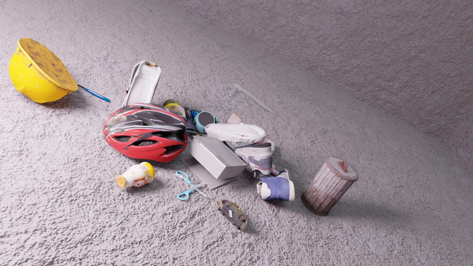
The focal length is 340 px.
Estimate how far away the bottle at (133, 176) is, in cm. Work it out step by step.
Edges: (116, 181), (154, 170)
True span across the line of sight ≈ 11.2 cm
Span in the image = sqrt((154 - 116)^2 + (181 - 170)^2) = 40 px
Depth = focal length * true span / span in the image = 340 * 11.2 / 40 = 95.2 cm
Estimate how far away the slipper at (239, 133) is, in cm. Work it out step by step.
Edges: (207, 134), (265, 133)
True span across the line of sight ≈ 22.0 cm
Span in the image = sqrt((265 - 207)^2 + (134 - 133)^2) = 58 px
Depth = focal length * true span / span in the image = 340 * 22.0 / 58 = 129.0 cm
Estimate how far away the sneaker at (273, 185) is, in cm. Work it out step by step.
Edges: (256, 185), (293, 185)
True span across the line of sight ≈ 13.4 cm
Span in the image = 293 - 256 = 37 px
Depth = focal length * true span / span in the image = 340 * 13.4 / 37 = 123.1 cm
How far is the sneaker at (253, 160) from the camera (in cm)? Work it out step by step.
Edges: (234, 152), (272, 152)
True span across the line of sight ≈ 14.1 cm
Span in the image = 272 - 234 = 38 px
Depth = focal length * true span / span in the image = 340 * 14.1 / 38 = 126.2 cm
